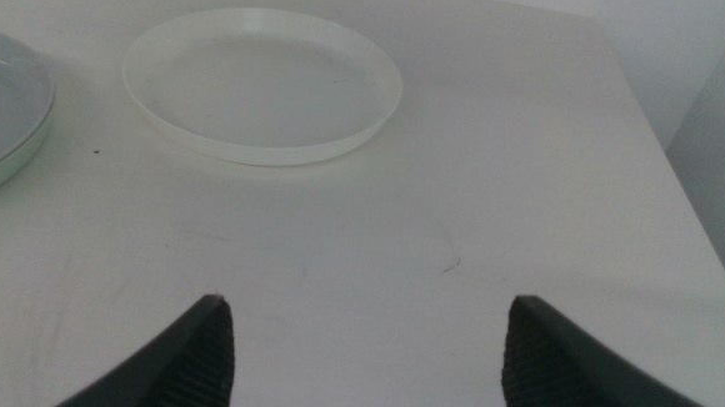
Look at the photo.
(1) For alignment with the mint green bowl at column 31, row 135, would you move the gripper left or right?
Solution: Left
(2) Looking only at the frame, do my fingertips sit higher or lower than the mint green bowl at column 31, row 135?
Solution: Lower
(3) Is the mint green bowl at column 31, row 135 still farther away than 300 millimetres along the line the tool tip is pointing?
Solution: No
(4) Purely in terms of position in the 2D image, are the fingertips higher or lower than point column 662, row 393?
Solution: Higher
